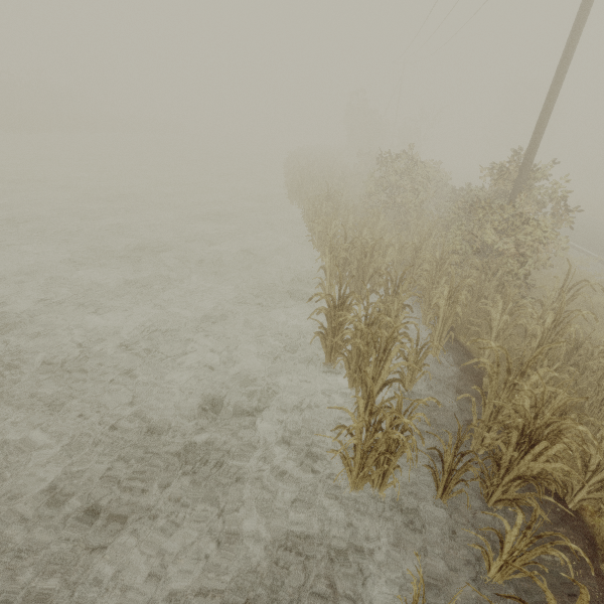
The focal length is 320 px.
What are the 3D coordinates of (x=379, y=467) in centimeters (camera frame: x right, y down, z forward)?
(93, 200, 387)

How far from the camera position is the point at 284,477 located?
421 centimetres

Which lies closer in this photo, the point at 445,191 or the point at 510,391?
the point at 510,391

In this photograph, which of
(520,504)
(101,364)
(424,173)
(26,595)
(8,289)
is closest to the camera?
(26,595)

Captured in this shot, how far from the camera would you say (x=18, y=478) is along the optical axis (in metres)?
3.83

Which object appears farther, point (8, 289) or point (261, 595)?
point (8, 289)

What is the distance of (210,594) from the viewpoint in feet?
10.1

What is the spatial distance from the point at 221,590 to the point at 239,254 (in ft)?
29.8

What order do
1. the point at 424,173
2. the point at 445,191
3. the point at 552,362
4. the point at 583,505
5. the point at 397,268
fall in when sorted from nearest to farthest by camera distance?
the point at 583,505
the point at 552,362
the point at 397,268
the point at 424,173
the point at 445,191

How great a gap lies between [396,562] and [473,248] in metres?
7.73

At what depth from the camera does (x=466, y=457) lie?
467cm

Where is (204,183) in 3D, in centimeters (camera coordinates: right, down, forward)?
(-635, -774, 2122)

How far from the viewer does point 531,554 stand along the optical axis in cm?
295

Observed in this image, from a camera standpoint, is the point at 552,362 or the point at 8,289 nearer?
the point at 552,362

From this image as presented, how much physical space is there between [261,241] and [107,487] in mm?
9715

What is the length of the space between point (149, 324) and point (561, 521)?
7395 mm

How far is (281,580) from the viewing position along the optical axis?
324cm

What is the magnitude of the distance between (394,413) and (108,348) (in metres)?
5.29

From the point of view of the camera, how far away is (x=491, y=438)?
13.4ft

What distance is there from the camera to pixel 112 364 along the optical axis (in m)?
5.65
